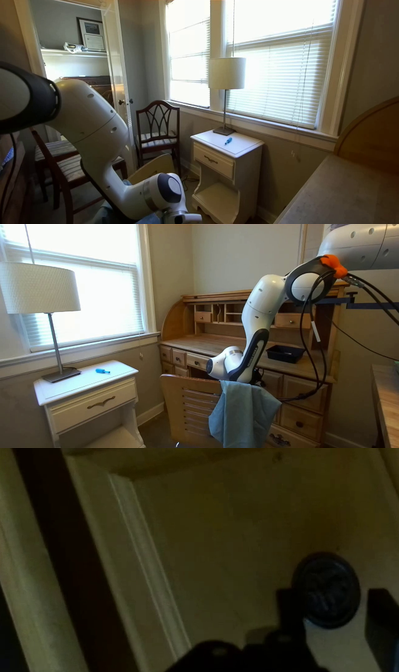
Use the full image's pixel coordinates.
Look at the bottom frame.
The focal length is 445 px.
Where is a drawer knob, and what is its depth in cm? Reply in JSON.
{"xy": [326, 586], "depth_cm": 17.4}
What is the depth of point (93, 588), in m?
0.171
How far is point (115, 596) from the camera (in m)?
0.173
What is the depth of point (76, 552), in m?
0.171
